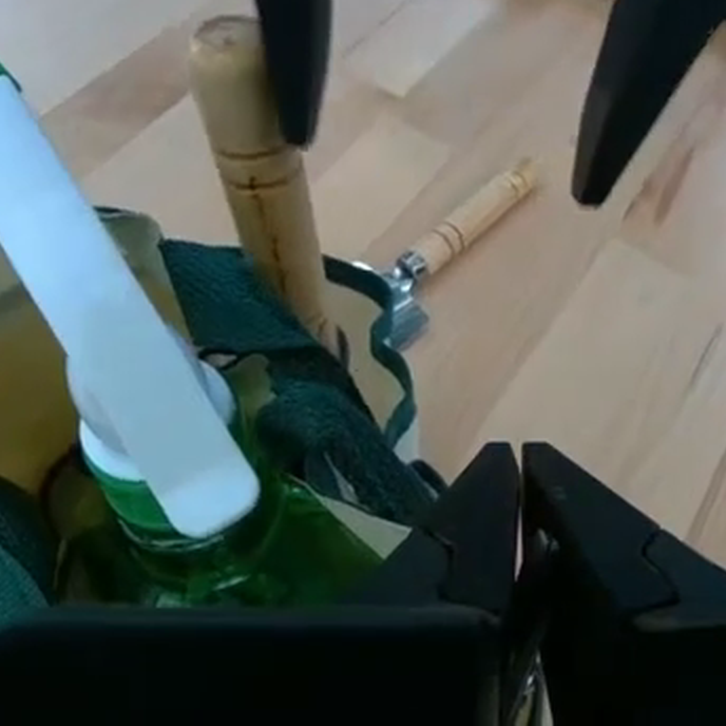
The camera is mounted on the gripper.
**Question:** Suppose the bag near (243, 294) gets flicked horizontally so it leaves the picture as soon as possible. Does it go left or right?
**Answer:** left

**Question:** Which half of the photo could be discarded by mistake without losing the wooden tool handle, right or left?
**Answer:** right

